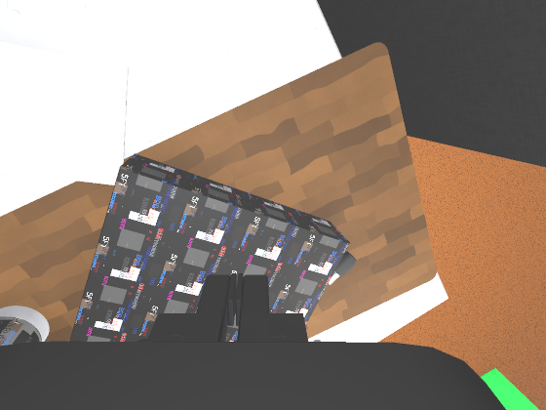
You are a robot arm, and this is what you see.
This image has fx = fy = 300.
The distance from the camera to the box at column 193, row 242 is 24.0 centimetres.
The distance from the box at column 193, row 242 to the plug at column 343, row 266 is 16.8 centimetres.
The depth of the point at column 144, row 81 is 23.5 centimetres.
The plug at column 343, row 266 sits 32.6 centimetres from the camera.
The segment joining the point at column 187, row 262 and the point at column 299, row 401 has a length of 20.8 centimetres.
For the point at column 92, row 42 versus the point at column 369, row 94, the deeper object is the point at column 369, row 94.
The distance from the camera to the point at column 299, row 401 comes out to 5.2 centimetres.
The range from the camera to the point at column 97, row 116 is 23.5 centimetres.
